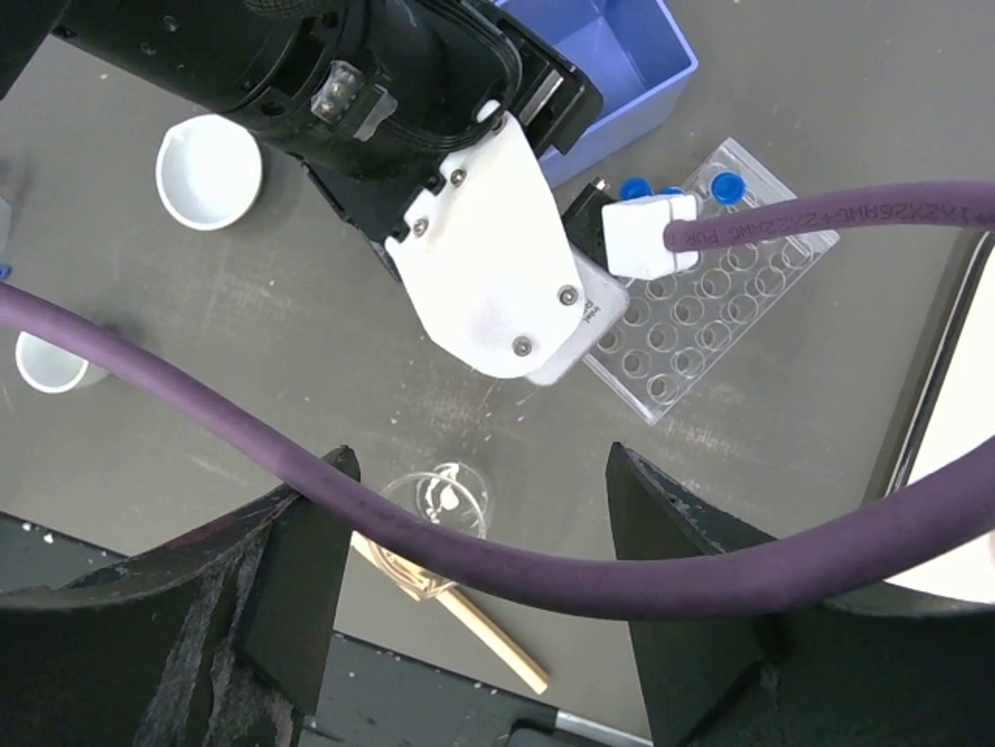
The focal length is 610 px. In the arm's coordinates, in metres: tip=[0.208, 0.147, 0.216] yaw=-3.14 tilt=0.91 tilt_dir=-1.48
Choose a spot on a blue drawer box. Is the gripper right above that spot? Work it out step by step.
Blue drawer box: at (627, 42)
Where the gripper would land: (527, 423)
Gap right in the image ≈ 0.054 m
Gap up in the image ≈ 0.209 m
Image right, in the arm's axes = (cos(yaw), sin(yaw)) = (cos(-3.14), sin(-3.14)) = (-1.000, -0.002)
Image up, in the arm's axes = (-sin(yaw), cos(yaw)) = (0.002, -1.000)
Move = gap right · image right + gap up · image up = 0.054 · (-1.000, -0.002) + 0.209 · (0.002, -1.000) = (-0.054, -0.209) m
Goal = tip + move = (0.208, 0.147) + (-0.054, -0.209) = (0.154, -0.062) m
Length of the move = √((-0.054)² + (-0.209)²) = 0.216 m
Lined up (within 0.02 m)? 0.216 ≥ 0.02, so no
